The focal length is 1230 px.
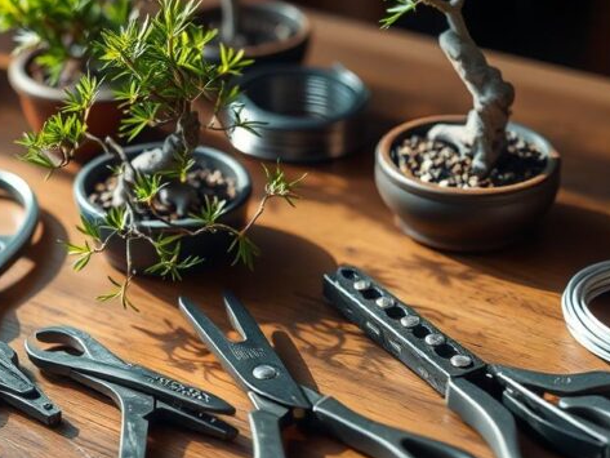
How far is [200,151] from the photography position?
1073mm

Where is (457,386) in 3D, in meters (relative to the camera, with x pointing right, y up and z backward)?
(0.10, -0.11, -0.87)

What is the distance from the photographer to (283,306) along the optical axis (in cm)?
99

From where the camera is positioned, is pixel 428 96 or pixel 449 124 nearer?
pixel 449 124

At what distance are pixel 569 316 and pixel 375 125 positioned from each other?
0.36 meters

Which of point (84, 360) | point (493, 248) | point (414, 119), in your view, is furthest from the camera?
point (414, 119)

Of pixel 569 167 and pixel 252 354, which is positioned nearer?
pixel 252 354

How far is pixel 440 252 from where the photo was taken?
41.7 inches

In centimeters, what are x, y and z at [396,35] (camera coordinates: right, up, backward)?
(10, 22, -143)

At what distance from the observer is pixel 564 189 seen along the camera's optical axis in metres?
1.15

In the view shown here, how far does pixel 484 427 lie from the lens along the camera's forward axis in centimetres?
84

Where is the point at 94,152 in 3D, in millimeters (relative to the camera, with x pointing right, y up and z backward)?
(-202, 74, -1170)

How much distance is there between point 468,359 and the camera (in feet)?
2.92

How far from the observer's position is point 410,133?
1105 mm

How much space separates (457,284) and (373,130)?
276mm

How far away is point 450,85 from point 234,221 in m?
0.41

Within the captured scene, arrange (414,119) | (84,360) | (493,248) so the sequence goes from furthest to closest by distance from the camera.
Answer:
(414,119), (493,248), (84,360)

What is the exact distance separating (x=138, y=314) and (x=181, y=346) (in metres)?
0.06

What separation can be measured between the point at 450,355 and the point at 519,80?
51cm

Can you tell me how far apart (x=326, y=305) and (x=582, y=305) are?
0.64 feet

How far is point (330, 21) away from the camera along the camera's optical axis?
4.88 feet

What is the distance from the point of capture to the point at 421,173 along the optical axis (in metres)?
1.06

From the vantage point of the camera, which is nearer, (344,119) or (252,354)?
(252,354)
